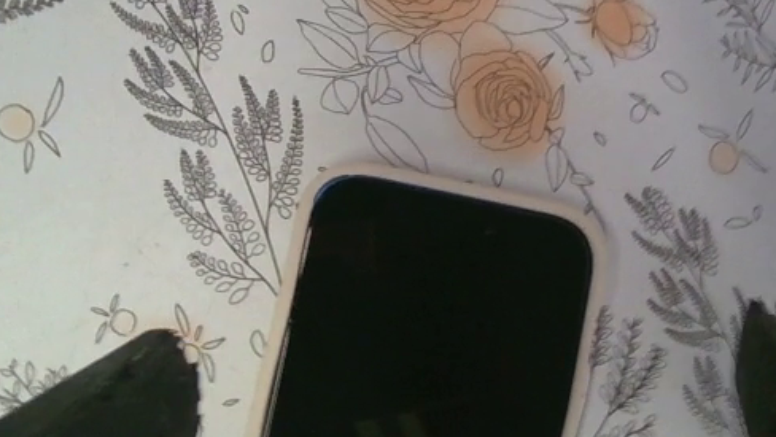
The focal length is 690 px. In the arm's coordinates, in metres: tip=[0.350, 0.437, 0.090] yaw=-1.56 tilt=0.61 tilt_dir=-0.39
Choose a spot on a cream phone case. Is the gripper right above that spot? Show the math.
Cream phone case: at (258, 415)
Spot straight below the gripper: (403, 292)
Gap right in the image ≈ -0.034 m
Gap up in the image ≈ -0.029 m
Image right, in the arm's axes = (cos(yaw), sin(yaw)) = (cos(-1.56), sin(-1.56)) = (0.011, -1.000)
Image up, in the arm's axes = (-sin(yaw), cos(yaw)) = (1.000, 0.011)
Move = gap right * image right + gap up * image up = -0.034 * (0.011, -1.000) + (-0.029) * (1.000, 0.011) = (-0.029, 0.034) m
Target = tip + move = (0.350, 0.437) + (-0.029, 0.034) = (0.321, 0.471) m
Distance to move = sqrt((-0.029)^2 + 0.034^2) = 0.045 m
Lined up (within 0.02 m)? 0.045 >= 0.02, so no
